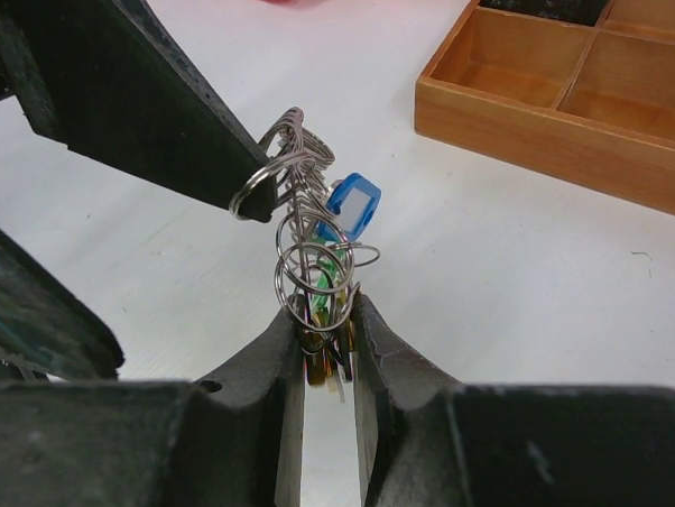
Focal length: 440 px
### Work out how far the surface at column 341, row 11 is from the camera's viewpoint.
From the viewpoint of this photo, the surface at column 341, row 11 is 41.1 cm away.

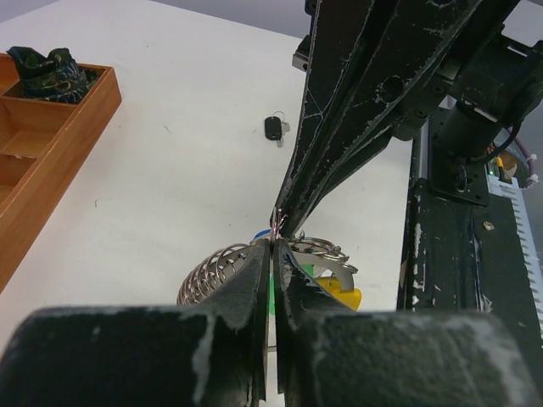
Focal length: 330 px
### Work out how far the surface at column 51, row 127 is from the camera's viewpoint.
From the viewpoint of this photo, the surface at column 51, row 127 is 37.2 cm away.

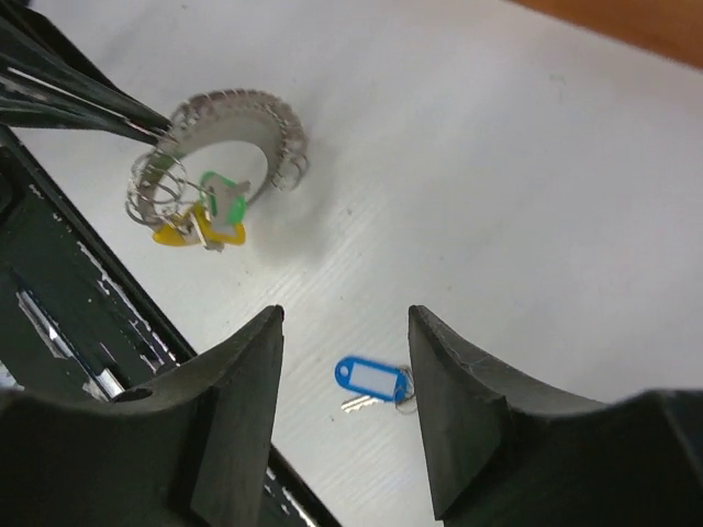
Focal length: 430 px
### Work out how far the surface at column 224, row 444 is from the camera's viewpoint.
From the viewpoint of this photo, the surface at column 224, row 444 is 7.8 cm away.

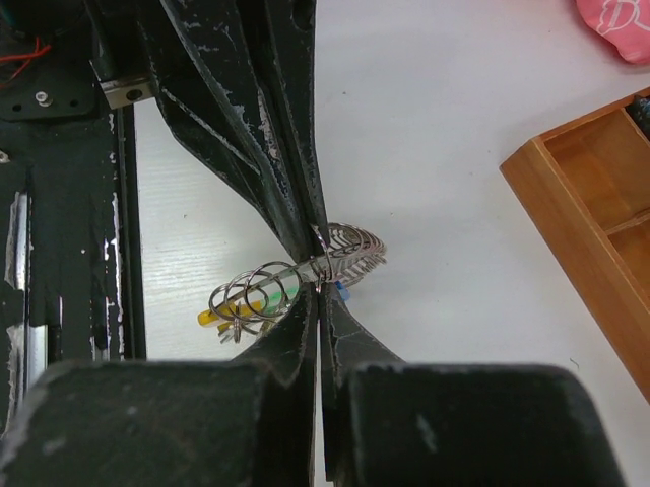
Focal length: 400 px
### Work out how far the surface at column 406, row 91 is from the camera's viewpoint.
From the viewpoint of this photo, the surface at column 406, row 91 is 34.9 cm away.

